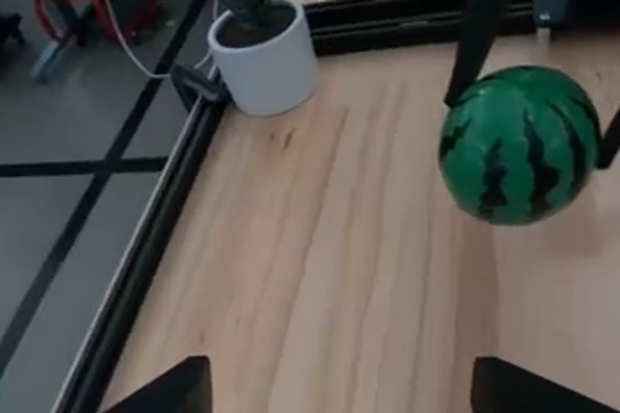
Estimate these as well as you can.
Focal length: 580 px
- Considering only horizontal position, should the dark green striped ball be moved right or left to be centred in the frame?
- Left.
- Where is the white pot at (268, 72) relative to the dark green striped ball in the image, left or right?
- Left.
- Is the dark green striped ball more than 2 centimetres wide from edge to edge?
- Yes.
